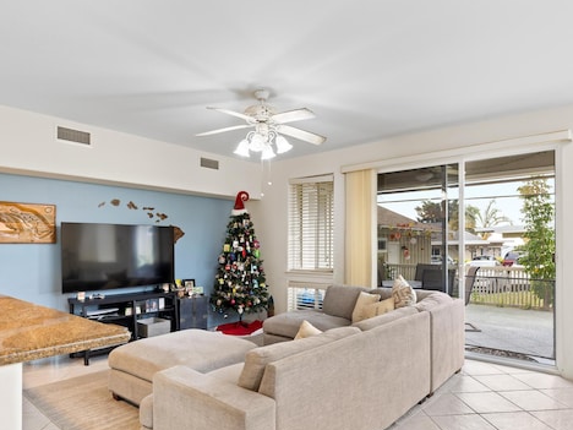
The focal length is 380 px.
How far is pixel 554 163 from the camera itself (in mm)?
3763

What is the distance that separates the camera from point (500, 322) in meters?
4.24

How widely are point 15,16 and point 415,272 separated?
14.5 ft

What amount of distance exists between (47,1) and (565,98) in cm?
411

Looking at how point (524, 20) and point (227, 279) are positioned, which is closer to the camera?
point (524, 20)

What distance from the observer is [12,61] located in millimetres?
2909

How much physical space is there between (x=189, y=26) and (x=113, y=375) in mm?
2766

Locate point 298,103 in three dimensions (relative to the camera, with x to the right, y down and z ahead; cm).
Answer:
(11, -104, 358)

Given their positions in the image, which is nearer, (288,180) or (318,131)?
(318,131)

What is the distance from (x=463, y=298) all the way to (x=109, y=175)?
432 cm

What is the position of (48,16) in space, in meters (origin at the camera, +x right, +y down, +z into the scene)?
(-1.39, -1.16, 2.33)

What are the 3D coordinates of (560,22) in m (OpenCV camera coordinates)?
(1.66, -1.17, 2.26)

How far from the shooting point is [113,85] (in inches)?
129

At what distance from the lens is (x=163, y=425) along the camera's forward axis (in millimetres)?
2025

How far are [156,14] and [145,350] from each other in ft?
8.00

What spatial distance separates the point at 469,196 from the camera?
4.31m

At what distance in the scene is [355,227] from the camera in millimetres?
5099

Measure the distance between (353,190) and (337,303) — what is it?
1575 millimetres

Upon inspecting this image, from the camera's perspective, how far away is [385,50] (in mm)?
2612

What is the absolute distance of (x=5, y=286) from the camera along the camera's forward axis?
4.07 m

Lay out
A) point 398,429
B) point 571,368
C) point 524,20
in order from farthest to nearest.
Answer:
point 571,368 → point 398,429 → point 524,20

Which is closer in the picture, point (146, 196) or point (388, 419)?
point (388, 419)

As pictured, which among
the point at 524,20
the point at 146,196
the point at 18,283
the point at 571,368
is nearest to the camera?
the point at 524,20
